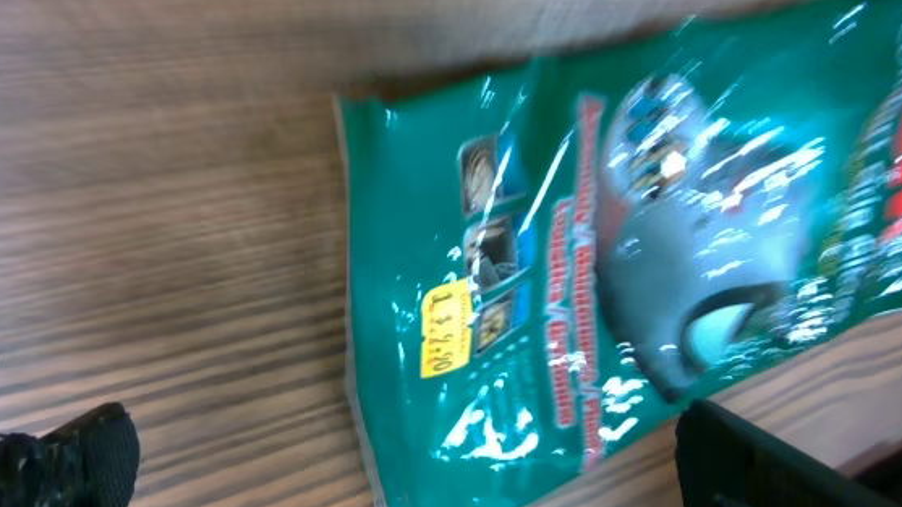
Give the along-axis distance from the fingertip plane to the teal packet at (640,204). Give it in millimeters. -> 58 mm
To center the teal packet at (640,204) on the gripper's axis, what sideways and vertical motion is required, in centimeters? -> right by 6.2 cm, up by 2.1 cm
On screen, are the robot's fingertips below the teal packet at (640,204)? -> yes
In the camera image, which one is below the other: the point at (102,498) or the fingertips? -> the point at (102,498)
